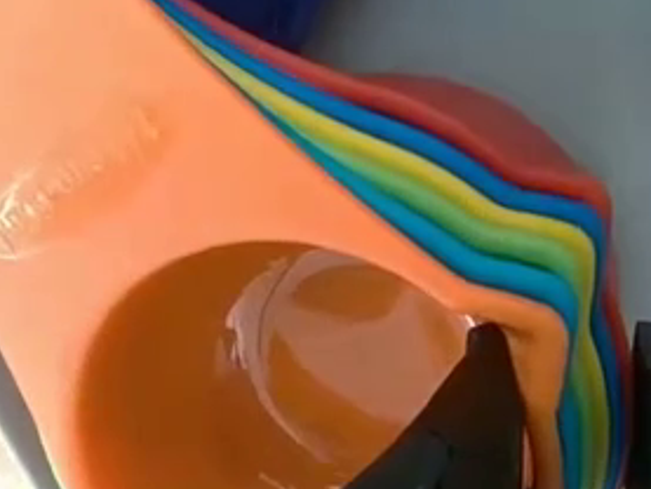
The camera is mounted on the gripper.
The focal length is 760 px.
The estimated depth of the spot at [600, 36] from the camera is 12.4 cm.
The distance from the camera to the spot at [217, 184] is 8.9 cm.
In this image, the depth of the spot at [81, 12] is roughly 9.0 cm.
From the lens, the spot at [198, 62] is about 8.6 cm away.
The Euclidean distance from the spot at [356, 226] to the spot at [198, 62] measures 2.4 cm.
